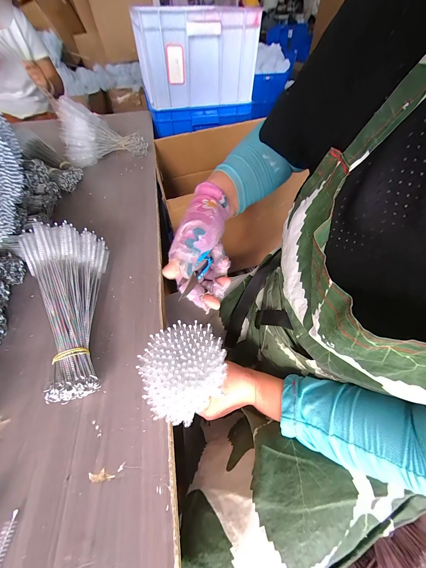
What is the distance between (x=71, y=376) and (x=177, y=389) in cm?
12.0

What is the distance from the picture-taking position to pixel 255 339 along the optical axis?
15.37 inches

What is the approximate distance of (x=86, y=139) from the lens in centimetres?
60.5

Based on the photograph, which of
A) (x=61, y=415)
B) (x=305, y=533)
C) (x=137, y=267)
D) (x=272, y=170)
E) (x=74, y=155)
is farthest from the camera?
(x=74, y=155)

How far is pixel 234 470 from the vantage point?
0.25m

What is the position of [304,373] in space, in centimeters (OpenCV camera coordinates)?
(12.6, 12.3, 30.3)

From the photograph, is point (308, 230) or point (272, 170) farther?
point (272, 170)

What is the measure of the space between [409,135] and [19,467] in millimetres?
436

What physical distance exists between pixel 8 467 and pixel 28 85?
5.413 feet

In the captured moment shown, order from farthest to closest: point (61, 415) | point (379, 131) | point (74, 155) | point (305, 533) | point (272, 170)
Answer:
point (74, 155)
point (272, 170)
point (61, 415)
point (305, 533)
point (379, 131)

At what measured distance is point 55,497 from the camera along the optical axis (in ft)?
0.68

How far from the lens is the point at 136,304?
0.34 metres

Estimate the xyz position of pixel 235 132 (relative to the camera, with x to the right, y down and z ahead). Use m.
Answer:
(0.078, -0.519, 0.755)

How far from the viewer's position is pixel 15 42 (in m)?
1.05

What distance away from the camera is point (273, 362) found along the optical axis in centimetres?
33.6

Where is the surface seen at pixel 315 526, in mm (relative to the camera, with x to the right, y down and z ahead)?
(99, 235, 214)

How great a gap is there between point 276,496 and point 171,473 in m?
0.11

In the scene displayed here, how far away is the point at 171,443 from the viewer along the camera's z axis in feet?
0.77

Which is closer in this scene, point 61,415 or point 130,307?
point 61,415

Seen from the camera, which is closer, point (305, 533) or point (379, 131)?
point (379, 131)

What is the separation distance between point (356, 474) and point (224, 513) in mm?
147

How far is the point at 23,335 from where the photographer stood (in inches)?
12.38

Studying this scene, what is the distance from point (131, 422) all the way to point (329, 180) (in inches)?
12.42
